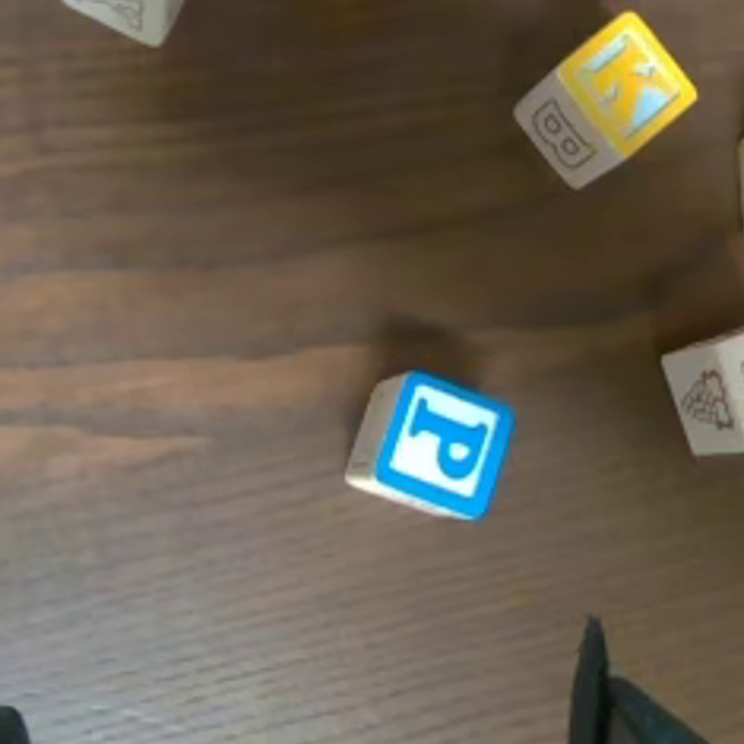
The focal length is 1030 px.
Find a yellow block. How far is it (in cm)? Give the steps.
Pixel: (628, 83)
Opposite edges: (591, 39), (662, 128)
Span in pixels = sqrt((662 - 591)**2 + (128 - 39)**2) = 114 px
Physical span ~ 3.0 cm
Depth = focal length * physical span / span in pixels = 1030 * 3.0 / 114 = 27.1 cm
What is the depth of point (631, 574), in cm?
29.1
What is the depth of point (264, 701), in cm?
27.0
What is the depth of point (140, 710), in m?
0.27
